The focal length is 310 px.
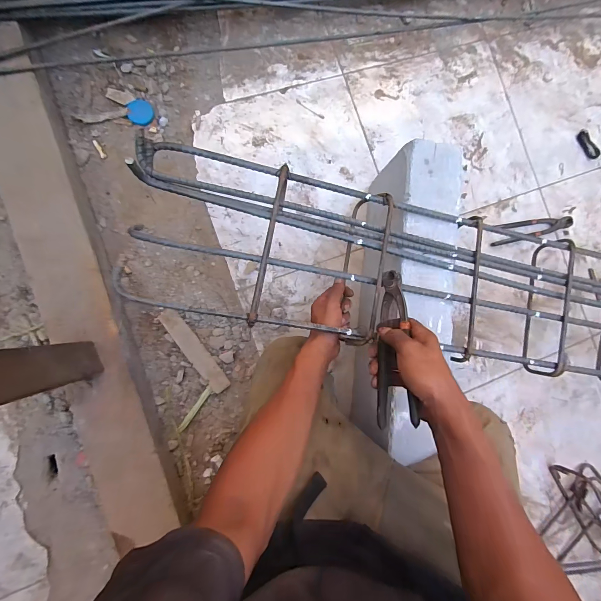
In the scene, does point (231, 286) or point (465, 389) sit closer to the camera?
point (231, 286)

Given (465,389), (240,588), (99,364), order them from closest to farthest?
(240,588), (99,364), (465,389)

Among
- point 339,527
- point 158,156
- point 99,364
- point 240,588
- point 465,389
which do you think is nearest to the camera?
point 240,588

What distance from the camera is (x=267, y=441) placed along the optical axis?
380mm

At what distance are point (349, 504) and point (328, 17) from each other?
991mm

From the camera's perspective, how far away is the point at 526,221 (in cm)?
78.0

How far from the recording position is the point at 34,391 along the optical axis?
1.331 feet

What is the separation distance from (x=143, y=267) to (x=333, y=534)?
58.5cm

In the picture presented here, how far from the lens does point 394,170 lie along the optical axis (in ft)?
1.927

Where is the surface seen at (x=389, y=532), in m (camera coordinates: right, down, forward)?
(0.116, 0.302, 0.409)

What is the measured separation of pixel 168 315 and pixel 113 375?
14.7 cm

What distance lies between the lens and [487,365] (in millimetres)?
752

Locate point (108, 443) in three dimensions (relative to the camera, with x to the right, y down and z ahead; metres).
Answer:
(-0.351, 0.260, 0.572)

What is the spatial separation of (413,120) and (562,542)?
1068 millimetres

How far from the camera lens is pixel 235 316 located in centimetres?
46.1

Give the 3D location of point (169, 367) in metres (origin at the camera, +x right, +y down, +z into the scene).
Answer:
(-0.274, 0.141, 0.656)

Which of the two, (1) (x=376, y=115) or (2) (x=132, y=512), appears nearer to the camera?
(2) (x=132, y=512)

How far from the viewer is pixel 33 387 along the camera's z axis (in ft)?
1.322

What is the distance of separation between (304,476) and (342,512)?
6.7cm

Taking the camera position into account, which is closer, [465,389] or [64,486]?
[64,486]

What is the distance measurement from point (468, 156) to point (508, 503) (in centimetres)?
75.4

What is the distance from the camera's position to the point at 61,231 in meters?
0.579

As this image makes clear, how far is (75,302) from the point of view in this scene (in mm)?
574
